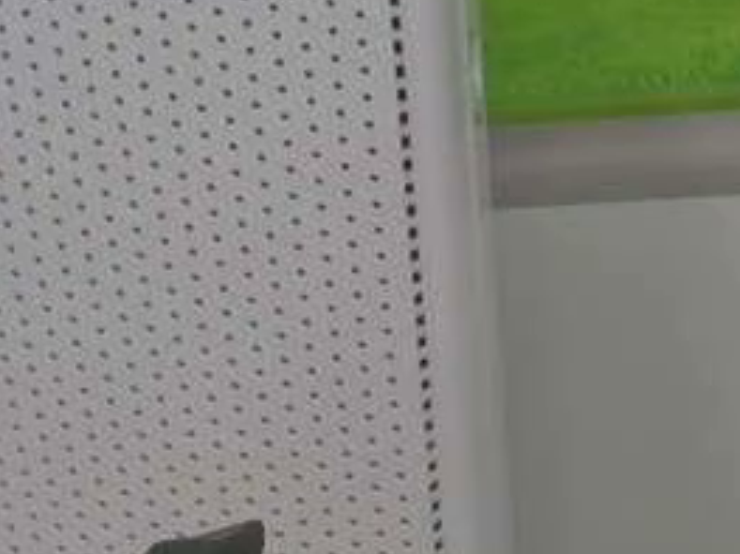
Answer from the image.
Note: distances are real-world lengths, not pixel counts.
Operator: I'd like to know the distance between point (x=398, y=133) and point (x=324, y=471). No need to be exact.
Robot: 223 millimeters.
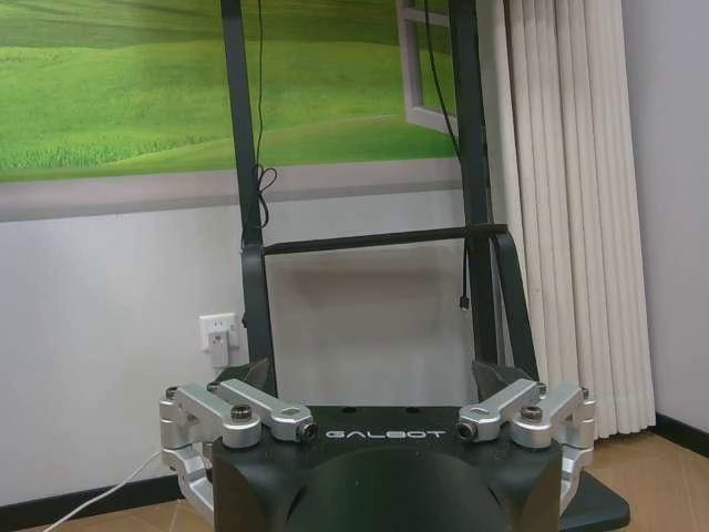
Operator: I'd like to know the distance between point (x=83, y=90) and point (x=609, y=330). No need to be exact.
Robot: 1362 millimeters.
